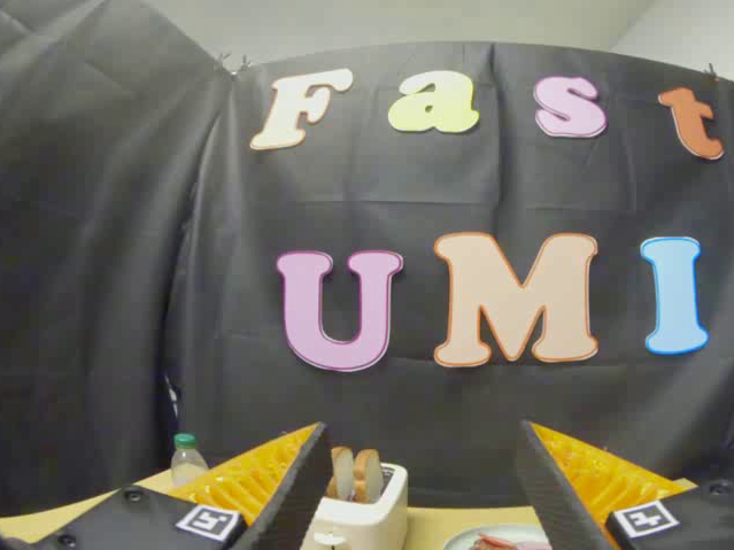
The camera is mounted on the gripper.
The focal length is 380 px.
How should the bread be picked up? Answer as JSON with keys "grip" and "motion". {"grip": "gently pinch one slice by its exposed top", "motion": "lift straight up"}
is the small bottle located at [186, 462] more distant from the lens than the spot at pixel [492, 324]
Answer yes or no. no
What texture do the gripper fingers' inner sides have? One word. Ribbed
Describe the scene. A two-fingered gripper faces a table holding a toaster with bread in it, a bottle and a plate of food. Behind the table hangs a black cloth with large colorful letters on it.
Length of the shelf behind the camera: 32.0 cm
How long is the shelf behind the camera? The shelf behind the camera is 32.0 cm long.
